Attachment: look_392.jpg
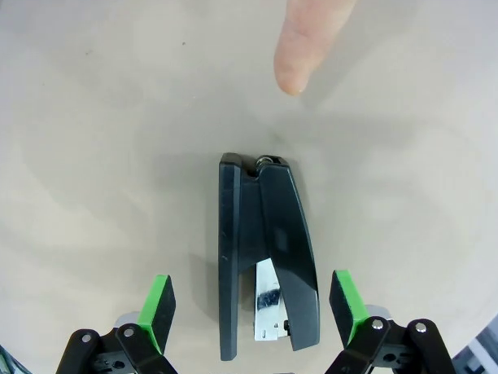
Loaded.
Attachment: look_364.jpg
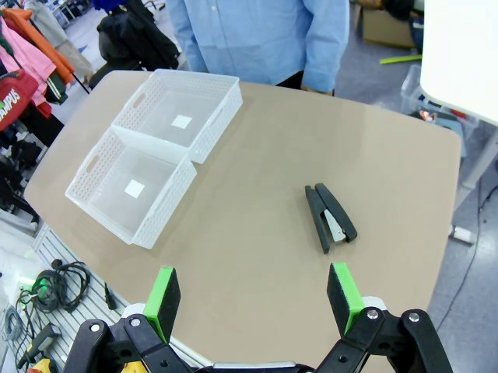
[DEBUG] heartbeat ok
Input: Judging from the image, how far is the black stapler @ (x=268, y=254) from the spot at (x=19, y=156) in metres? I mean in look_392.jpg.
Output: approx. 0.179 m
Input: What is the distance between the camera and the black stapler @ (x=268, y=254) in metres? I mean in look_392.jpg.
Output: approx. 0.143 m
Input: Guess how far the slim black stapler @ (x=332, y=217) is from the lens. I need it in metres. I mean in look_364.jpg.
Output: approx. 0.457 m
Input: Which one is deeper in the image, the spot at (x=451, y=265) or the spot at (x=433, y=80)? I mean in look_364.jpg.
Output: the spot at (x=451, y=265)
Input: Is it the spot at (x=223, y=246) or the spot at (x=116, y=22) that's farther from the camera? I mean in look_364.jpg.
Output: the spot at (x=116, y=22)
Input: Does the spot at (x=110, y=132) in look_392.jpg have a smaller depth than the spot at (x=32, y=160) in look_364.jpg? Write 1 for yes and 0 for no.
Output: 1
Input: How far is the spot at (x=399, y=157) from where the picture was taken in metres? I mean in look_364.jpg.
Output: approx. 0.492 m
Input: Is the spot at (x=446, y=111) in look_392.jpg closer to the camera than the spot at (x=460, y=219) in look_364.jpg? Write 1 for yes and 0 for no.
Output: 1
